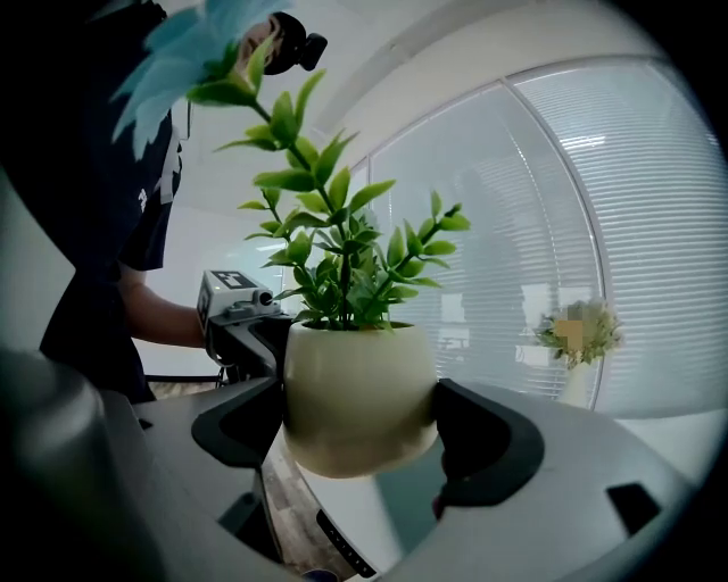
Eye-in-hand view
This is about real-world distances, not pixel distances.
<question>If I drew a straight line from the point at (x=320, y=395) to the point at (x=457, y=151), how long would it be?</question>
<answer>The distance is about 43.9 inches.</answer>
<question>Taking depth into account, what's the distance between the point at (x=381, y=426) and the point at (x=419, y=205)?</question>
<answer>Around 39.3 inches.</answer>
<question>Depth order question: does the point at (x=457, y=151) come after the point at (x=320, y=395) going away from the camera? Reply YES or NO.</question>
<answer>YES</answer>
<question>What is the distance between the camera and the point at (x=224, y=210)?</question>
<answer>The point at (x=224, y=210) sits about 81.0 inches away.</answer>
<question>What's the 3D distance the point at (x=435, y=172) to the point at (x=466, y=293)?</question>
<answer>~26.5 inches</answer>
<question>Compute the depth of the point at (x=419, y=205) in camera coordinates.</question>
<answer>That's 32.9 inches.</answer>
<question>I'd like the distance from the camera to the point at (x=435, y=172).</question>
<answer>The depth is 29.9 inches.</answer>
